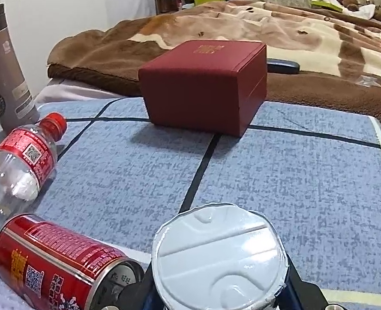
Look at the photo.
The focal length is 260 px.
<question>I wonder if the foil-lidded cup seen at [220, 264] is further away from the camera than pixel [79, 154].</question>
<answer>No</answer>
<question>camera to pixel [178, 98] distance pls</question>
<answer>0.239 m</answer>
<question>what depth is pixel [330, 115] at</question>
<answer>0.252 m</answer>
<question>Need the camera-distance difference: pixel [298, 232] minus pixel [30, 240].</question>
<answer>0.034 m</answer>
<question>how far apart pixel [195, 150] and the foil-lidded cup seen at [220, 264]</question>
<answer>0.152 m</answer>
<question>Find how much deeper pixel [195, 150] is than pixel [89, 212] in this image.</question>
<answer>0.039 m</answer>
